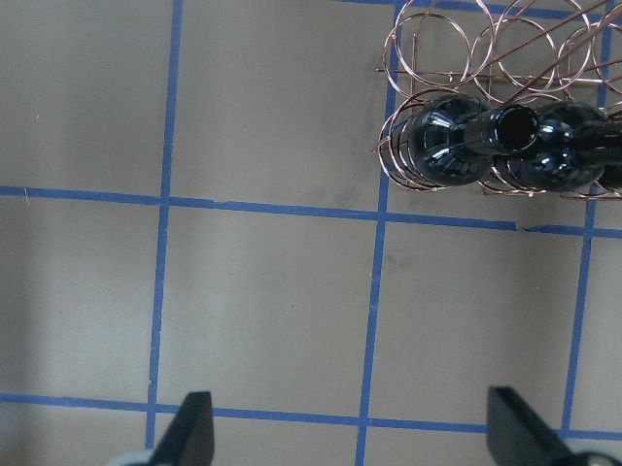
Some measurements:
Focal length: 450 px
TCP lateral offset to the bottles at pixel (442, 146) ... Right 8.2 cm.
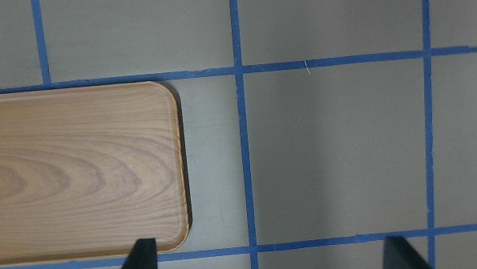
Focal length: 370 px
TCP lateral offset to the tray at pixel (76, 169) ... Left 22.4 cm.
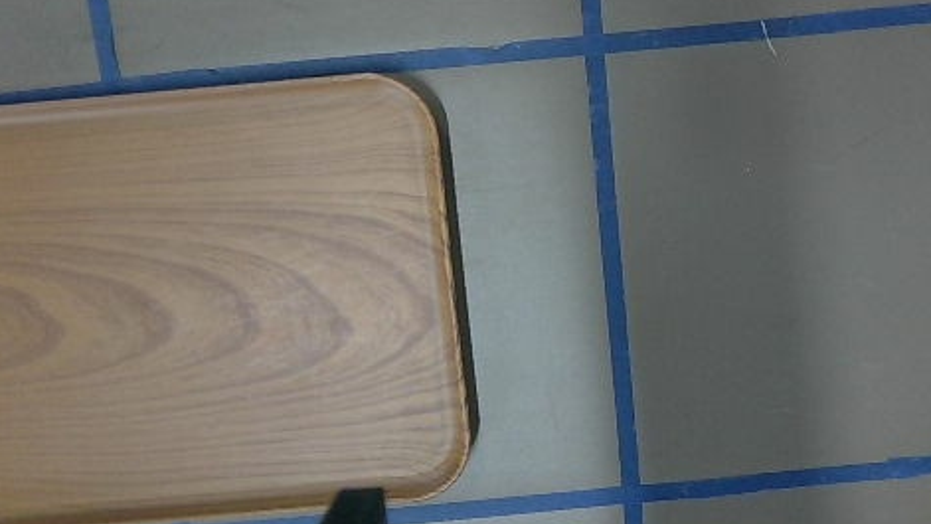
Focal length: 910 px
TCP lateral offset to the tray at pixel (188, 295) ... Left 22.0 cm.
